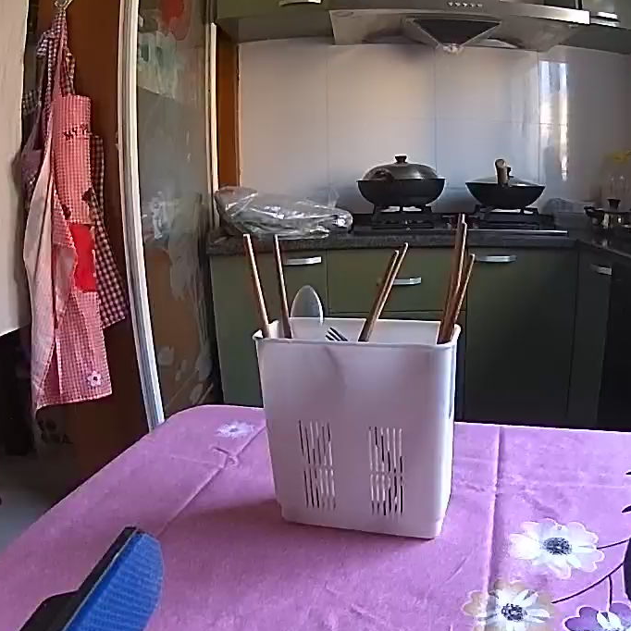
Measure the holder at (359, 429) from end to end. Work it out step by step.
True size ≈ 16.1 cm
Edge pixels: (346, 527), (359, 320)
Size in pixels = sqrt((359 - 346)^2 + (527 - 320)^2) = 207 px
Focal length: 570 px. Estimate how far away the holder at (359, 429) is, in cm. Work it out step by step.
Depth = focal length * true size / size in pixels = 570 * 16.1 / 207 = 44.3 cm
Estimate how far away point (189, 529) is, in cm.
44.0
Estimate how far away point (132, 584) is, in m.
0.094
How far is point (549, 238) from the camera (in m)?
1.843
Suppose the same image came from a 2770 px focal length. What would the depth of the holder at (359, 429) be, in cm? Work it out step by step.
Depth = focal length * true size / size in pixels = 2770 * 16.1 / 207 = 215.4 cm
